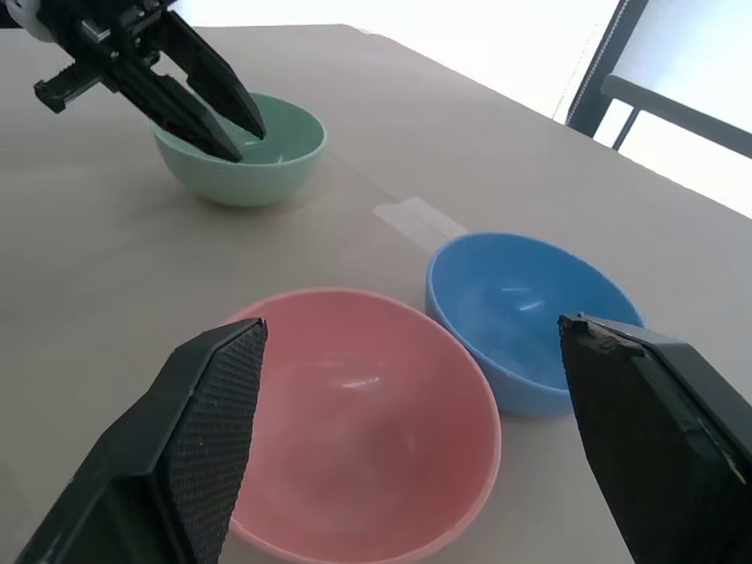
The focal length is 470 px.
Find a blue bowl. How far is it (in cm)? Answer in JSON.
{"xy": [499, 290], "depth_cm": 32.6}
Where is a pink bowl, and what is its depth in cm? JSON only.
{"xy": [377, 443], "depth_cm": 23.8}
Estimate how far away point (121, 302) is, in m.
0.280
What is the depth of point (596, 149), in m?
0.674
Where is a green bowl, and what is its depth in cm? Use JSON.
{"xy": [296, 140], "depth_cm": 39.8}
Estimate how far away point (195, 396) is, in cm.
6.7
